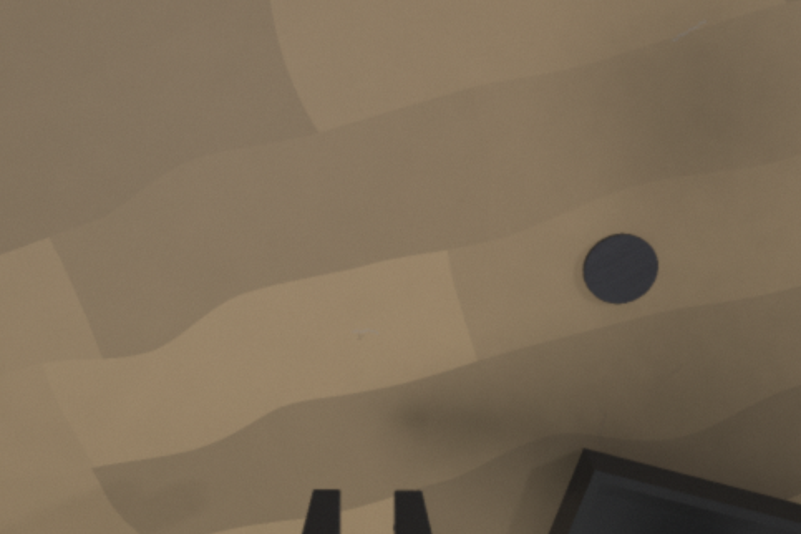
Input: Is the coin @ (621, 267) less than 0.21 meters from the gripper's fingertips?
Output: yes
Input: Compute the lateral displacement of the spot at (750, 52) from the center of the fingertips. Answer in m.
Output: 0.099 meters right
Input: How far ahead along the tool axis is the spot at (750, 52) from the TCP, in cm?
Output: ~4.2 centimeters
